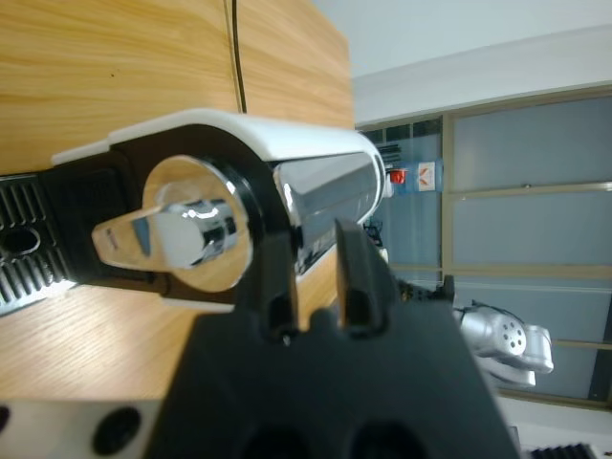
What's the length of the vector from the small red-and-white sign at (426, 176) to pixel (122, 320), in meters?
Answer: That's roughly 2.085 m.
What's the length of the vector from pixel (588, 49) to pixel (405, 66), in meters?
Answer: That's roughly 0.945 m.
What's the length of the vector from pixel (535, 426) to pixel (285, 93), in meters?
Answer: That's roughly 3.172 m.
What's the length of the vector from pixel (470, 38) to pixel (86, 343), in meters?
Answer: That's roughly 2.182 m.
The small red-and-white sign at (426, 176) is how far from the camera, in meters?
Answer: 2.009 m.
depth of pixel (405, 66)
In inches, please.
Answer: I'd say 71.4 in.
